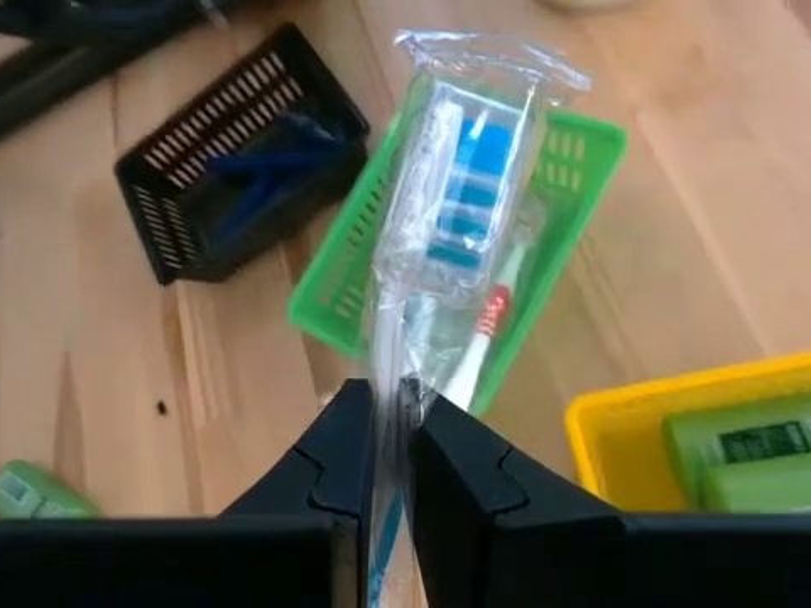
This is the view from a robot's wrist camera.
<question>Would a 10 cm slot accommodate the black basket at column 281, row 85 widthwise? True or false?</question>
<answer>false</answer>
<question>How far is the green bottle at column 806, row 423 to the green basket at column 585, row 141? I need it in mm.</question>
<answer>Roughly 150 mm in a straight line.</answer>
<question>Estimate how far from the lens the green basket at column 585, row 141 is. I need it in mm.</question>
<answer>Maybe 265 mm.</answer>
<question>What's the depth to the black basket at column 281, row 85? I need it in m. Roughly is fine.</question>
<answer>The depth is 0.40 m.</answer>
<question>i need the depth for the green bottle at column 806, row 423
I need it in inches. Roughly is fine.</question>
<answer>Somewhere near 8 in.</answer>
